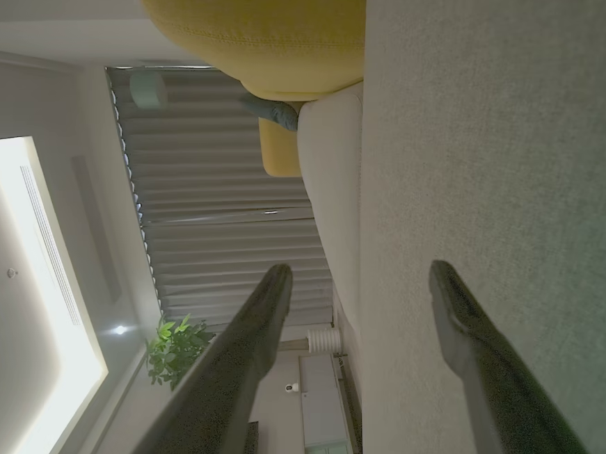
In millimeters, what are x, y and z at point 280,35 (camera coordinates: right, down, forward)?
(-30, -272, 511)

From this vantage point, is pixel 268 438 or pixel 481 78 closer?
pixel 481 78

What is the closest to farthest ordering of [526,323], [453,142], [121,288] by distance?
[526,323]
[453,142]
[121,288]

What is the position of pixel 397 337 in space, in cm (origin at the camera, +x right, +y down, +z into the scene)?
(7.6, 8.9, 26.4)

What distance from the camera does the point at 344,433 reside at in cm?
250.2

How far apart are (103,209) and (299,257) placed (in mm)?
2067

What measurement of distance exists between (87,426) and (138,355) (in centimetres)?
102.1

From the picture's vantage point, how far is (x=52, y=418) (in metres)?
2.618

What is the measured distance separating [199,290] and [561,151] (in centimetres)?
444.5

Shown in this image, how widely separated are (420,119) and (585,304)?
13.9 centimetres

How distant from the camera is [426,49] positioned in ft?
0.622

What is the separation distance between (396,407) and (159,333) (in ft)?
12.815

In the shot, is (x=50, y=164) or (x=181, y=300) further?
(x=181, y=300)

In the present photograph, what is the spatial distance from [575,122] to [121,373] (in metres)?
4.440

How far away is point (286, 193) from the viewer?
156.52 inches

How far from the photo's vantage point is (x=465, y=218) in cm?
15.8

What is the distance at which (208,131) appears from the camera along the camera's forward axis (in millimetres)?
3763

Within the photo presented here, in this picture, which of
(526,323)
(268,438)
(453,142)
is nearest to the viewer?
(526,323)

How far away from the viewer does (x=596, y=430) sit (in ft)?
0.303

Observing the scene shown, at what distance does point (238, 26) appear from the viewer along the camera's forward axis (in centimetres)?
50.3

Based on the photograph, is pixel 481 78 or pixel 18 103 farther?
pixel 18 103

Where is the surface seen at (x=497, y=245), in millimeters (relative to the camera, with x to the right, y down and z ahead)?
(82, 8, 135)

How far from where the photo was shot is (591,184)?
0.093 metres
